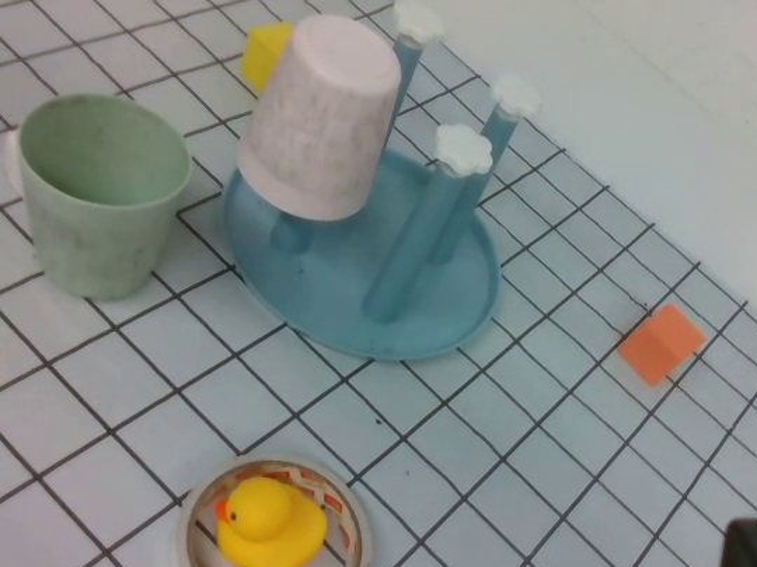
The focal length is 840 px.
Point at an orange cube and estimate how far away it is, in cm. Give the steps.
Location: (659, 343)
Edge pixels: (634, 369), (687, 319)
Span in the image = √((687 - 634)² + (369 - 319)²) = 73 px
True span ≈ 4.8 cm
Depth = focal length × true span / span in the image = 840 × 4.8 / 73 = 55.2 cm
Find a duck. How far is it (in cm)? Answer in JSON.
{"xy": [269, 525], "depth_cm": 37.5}
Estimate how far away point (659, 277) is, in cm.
64.9
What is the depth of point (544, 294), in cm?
58.9
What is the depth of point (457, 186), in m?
0.42
